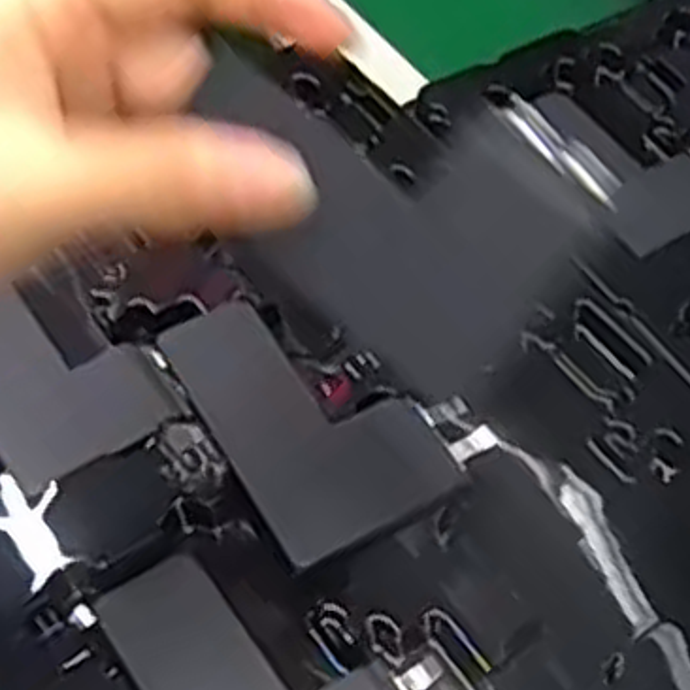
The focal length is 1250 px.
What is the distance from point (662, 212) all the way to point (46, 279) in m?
0.236

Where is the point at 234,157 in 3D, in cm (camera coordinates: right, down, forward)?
(-2.3, -4.0, 27.2)

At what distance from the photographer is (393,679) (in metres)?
0.332

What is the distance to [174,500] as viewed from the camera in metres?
0.364

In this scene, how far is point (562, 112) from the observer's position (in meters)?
0.526

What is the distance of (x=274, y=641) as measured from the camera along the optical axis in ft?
1.114

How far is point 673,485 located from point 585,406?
0.120ft

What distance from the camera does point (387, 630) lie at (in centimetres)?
33.5

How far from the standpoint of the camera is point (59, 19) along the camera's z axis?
27.4cm

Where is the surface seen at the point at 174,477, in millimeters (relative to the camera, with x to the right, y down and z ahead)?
(-50, 39, 369)

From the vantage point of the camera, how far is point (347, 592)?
1.119ft

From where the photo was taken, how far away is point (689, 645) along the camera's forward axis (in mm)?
323

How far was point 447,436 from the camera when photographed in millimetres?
366

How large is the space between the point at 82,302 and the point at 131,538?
0.289ft

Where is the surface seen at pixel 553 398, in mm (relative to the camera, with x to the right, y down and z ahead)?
(66, 17, 391)
